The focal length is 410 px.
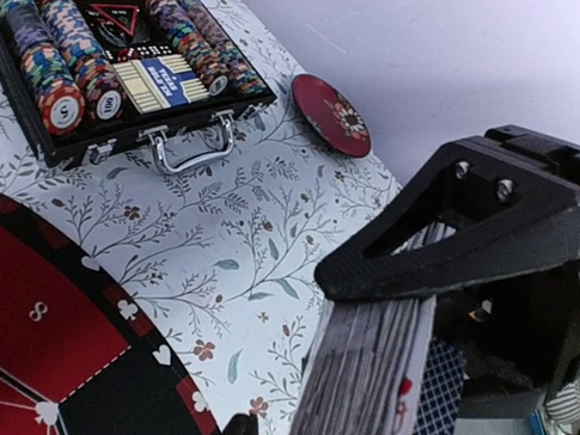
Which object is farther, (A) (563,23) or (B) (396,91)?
(B) (396,91)

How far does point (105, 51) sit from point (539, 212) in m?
0.386

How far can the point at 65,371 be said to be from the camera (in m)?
0.216

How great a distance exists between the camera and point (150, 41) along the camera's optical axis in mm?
404

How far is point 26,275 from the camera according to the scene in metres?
0.229

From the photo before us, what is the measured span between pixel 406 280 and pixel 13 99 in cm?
32.2

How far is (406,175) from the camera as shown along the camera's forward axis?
2.272 ft

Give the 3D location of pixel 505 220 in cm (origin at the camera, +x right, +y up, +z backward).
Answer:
(5.8, -0.1, -10.0)

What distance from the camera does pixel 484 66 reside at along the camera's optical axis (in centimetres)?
57.4

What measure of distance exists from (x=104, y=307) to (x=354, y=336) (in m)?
0.215

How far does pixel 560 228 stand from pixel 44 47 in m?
0.356

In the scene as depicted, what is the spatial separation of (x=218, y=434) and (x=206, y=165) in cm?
24.6

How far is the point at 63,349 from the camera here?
8.76 inches

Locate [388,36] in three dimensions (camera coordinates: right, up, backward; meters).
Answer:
(0.162, 0.305, -0.625)

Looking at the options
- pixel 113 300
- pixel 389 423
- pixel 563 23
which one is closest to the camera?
pixel 389 423

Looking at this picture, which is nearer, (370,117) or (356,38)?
(356,38)

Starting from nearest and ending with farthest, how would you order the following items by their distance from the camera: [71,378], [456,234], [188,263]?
1. [456,234]
2. [71,378]
3. [188,263]

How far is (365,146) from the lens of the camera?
610 mm

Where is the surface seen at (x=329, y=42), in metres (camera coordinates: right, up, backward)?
(0.067, 0.311, -0.676)

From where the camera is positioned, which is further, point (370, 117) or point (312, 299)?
point (370, 117)

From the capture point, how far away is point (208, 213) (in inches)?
14.34

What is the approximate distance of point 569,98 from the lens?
1.727 ft

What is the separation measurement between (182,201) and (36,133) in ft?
0.460
